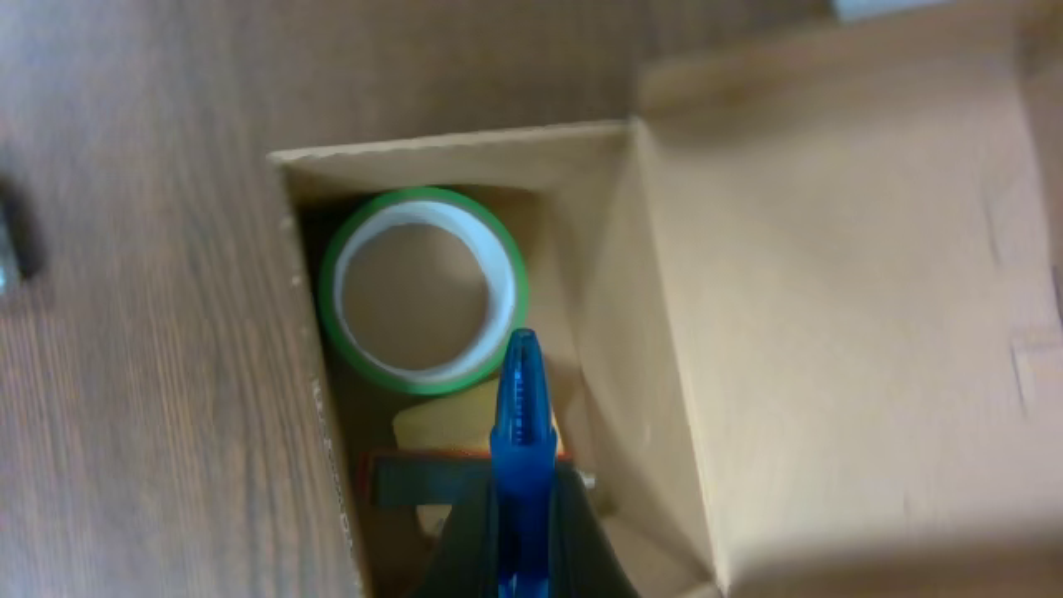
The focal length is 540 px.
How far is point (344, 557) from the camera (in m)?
0.266
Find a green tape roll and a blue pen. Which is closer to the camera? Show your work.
Green tape roll: pixel (429, 206), depth ≈ 24.1 cm
Blue pen: pixel (522, 434), depth ≈ 8.0 cm
Comparison: 8.0 < 24.1
Answer: blue pen
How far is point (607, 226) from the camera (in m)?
0.245
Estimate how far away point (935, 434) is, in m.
0.193
